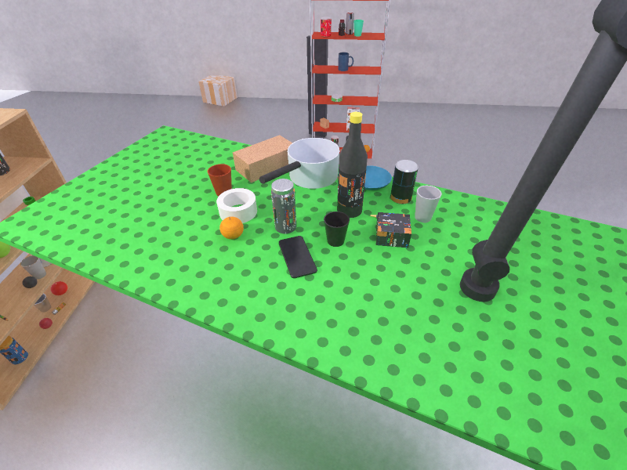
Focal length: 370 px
How far is the box near (393, 229) from me, looking through this camera?
(A) 479 mm (B) 239 mm (C) 960 mm (D) 119 mm
(C)
Tell me how far into the scene the jar near (284, 206) sits, measured from the camera.
(A) 2021 mm (B) 959 mm
(B)
Between the spot at (428, 194) and the spot at (3, 449), which is at greater depth?
(A) the spot at (428, 194) (B) the spot at (3, 449)
(B)
Is the spot at (495, 200) located more distant from the camera compared to the cup near (333, 233)?
(A) Yes (B) No
(A)
depth of the spot at (91, 276)
(A) 934 mm (B) 556 mm (C) 1570 mm (D) 2637 mm
(A)
Calculate the distance from the box near (393, 229) to the spot at (276, 138).
(A) 211 mm (B) 592 mm (C) 353 mm
(B)
what is distance between the jar near (284, 206) and the cup near (333, 233)
(A) 147 mm (B) 42 mm (C) 63 mm (D) 96 mm
(A)
Depth-wise, the spot at (276, 138) or the spot at (330, 223): which comes first?
(A) the spot at (276, 138) (B) the spot at (330, 223)
(B)
